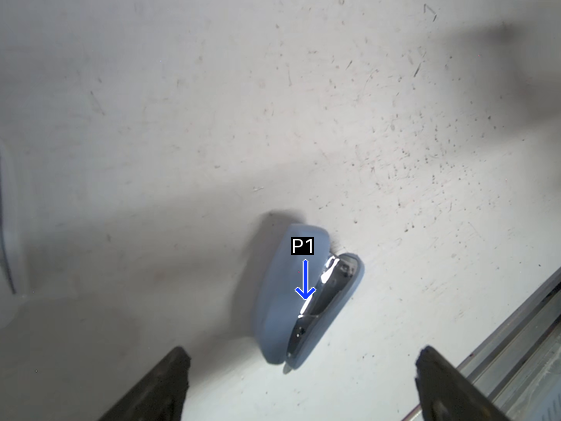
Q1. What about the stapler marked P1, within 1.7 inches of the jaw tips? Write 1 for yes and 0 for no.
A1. 1

